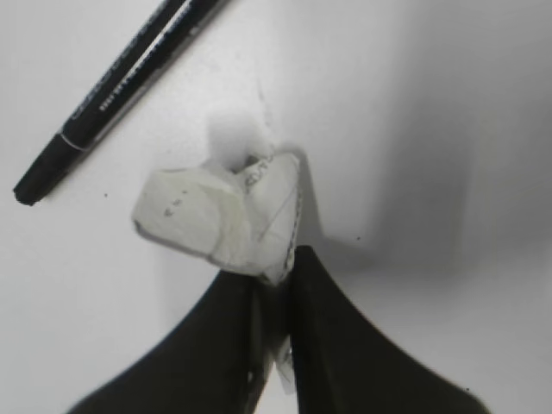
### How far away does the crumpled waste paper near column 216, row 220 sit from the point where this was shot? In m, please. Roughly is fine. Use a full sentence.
The estimated depth of the crumpled waste paper near column 216, row 220 from the camera is 0.09 m.

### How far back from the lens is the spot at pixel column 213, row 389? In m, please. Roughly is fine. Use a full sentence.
The camera sees the spot at pixel column 213, row 389 at a depth of 0.06 m.

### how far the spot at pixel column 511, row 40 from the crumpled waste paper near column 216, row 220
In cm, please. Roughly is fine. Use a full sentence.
Going straight from the spot at pixel column 511, row 40 to the crumpled waste paper near column 216, row 220 covers 8 cm.

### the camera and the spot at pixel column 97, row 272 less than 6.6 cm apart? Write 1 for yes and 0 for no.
0

